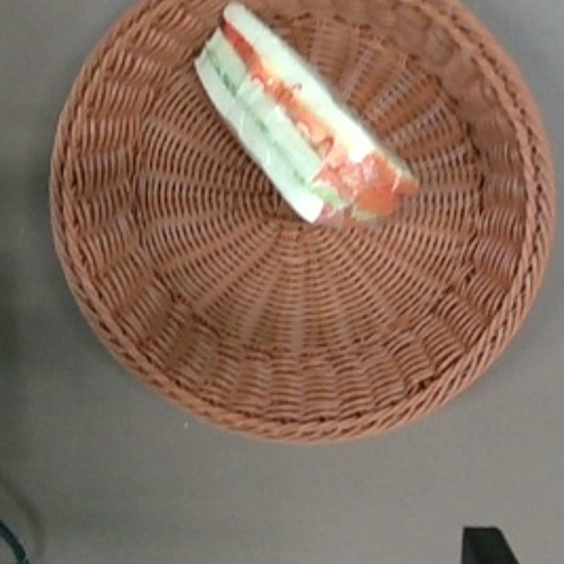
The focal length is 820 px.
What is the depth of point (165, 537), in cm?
59.4
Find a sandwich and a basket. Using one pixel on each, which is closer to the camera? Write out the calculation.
Sandwich: at (301, 115), depth ≈ 41.3 cm
Basket: at (273, 315), depth ≈ 53.5 cm
Comparison: 41.3 < 53.5
Answer: sandwich
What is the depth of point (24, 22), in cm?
51.7
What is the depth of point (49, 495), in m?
0.59
